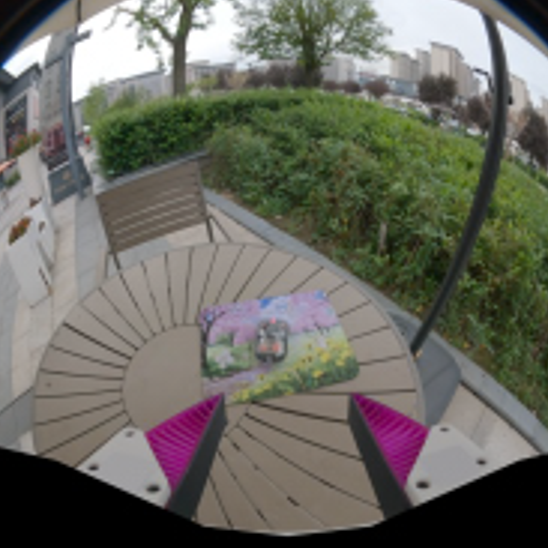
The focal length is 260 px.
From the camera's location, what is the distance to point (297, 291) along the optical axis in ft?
1.875

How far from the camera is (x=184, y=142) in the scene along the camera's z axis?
3151 mm

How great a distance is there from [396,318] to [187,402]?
127.8 cm

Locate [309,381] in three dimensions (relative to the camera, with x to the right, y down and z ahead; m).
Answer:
(0.058, 0.176, 0.403)

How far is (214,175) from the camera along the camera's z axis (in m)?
2.999

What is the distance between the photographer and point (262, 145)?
7.554 feet

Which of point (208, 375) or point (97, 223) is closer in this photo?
point (208, 375)

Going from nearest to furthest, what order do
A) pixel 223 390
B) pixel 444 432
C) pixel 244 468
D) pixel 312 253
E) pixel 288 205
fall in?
pixel 444 432 < pixel 244 468 < pixel 223 390 < pixel 312 253 < pixel 288 205

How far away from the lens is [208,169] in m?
3.096

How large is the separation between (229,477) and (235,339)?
0.824 feet

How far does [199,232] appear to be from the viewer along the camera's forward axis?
235.1cm

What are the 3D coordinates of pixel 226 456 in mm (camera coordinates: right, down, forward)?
(-75, 264, 311)

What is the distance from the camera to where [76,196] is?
3.727 metres

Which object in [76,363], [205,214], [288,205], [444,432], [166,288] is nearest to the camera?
[444,432]

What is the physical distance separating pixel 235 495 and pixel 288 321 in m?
0.333

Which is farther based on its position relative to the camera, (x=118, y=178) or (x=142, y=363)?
(x=118, y=178)

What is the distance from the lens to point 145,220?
3.461ft

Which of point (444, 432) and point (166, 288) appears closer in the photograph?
point (444, 432)

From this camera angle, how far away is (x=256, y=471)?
0.295 metres

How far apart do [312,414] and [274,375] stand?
94 mm

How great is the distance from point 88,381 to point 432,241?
1.627m

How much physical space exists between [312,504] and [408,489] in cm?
31.4

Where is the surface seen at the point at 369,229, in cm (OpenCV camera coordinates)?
(67.1, -32.9, 175.4)
